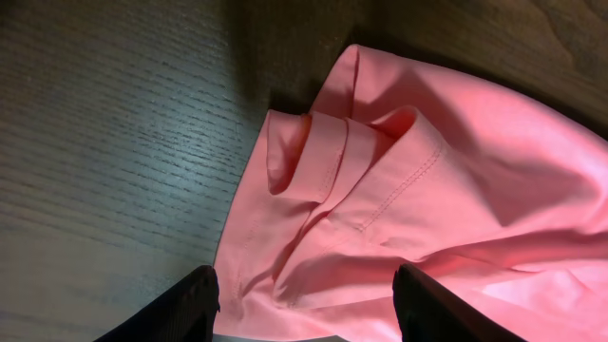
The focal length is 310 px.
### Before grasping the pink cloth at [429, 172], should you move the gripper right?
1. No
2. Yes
2. Yes

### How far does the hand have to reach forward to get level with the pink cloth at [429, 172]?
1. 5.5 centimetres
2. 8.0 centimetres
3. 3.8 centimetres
1. 5.5 centimetres

